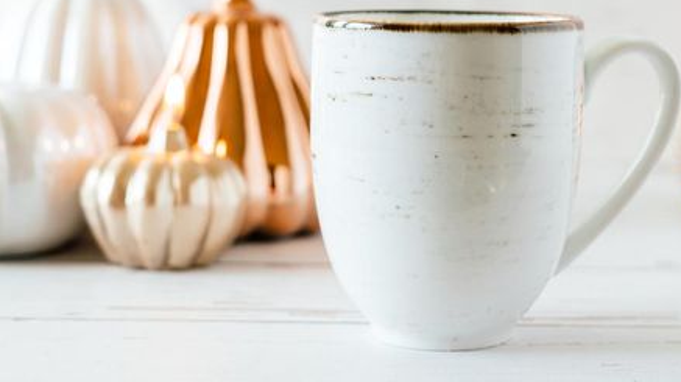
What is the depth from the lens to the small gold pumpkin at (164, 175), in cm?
67.9
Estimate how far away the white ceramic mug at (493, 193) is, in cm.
51.2
